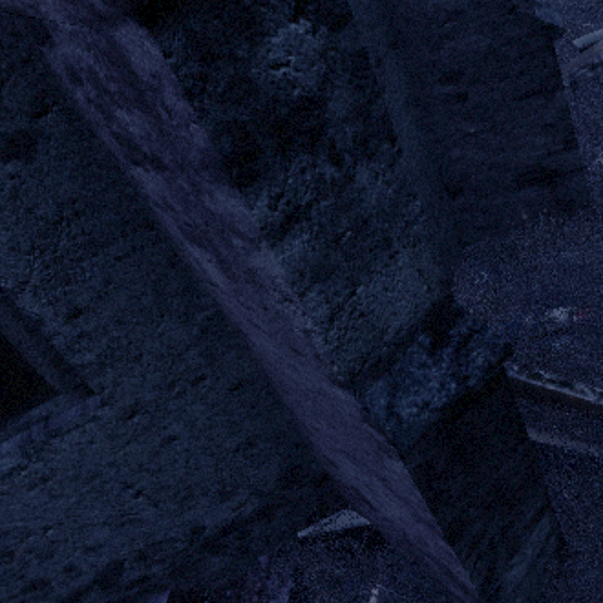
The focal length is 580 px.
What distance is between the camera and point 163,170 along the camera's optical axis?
208 cm

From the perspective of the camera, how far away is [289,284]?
6.43ft

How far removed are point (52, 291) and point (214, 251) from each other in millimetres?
1002

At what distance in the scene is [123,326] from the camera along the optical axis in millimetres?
3040

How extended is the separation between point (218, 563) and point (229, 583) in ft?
0.74

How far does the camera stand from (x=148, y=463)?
3.61 meters

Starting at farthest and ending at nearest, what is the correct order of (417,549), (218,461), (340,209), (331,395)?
1. (218,461)
2. (417,549)
3. (331,395)
4. (340,209)

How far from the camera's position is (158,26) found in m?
1.45

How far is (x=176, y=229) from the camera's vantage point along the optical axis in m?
2.52

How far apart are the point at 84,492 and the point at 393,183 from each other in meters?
2.64

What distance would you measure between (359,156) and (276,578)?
3.33 metres

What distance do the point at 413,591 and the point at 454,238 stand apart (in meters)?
3.00

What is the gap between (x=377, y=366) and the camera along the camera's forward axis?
2.29m

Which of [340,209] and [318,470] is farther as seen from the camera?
[318,470]

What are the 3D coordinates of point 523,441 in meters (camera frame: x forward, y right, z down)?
(2.83, 1.06, 0.64)

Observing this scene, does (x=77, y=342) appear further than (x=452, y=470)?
Yes

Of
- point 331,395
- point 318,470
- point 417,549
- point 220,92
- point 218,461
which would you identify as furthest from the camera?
point 318,470

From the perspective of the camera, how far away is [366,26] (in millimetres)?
3968

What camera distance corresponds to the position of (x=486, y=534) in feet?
9.55

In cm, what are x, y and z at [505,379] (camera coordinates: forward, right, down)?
(258, 90, 32)

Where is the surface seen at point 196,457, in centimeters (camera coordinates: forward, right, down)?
(368, -61, 89)

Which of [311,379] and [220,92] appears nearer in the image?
[220,92]

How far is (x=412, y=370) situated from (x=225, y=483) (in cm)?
196
